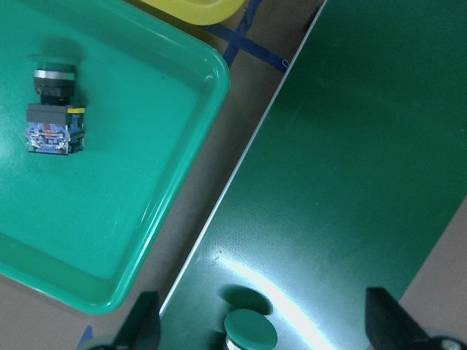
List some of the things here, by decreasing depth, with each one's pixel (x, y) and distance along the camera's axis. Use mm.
1. green plastic tray: [78, 230]; 311 mm
2. green push button: [248, 329]; 232 mm
3. green conveyor belt: [356, 168]; 231 mm

